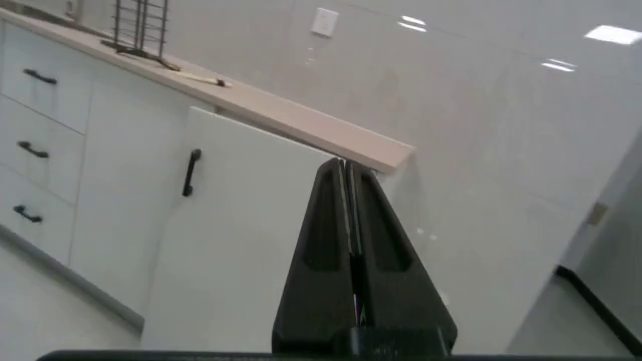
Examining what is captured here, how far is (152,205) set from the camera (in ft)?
2.801

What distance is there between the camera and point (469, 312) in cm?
124.1

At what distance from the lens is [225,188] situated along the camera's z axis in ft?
2.550

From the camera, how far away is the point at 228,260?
0.802m

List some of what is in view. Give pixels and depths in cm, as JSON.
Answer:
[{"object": "small wall plate", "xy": [323, 21], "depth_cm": 124.6}]

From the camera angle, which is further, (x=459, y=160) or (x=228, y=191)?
(x=459, y=160)

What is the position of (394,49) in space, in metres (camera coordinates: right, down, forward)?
(0.266, -0.475, 1.180)

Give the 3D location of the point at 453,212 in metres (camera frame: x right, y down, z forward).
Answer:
(0.487, 0.111, 1.206)

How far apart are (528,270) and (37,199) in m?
1.626

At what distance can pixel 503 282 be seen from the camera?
3.900 ft

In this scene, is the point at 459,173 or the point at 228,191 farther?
the point at 459,173

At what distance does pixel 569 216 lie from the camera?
1092 millimetres

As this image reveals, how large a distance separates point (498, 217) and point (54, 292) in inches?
60.16

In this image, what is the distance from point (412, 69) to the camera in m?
1.173

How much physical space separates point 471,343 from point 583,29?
1134mm

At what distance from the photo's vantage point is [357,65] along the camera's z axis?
48.38 inches

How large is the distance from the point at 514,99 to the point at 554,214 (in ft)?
1.337
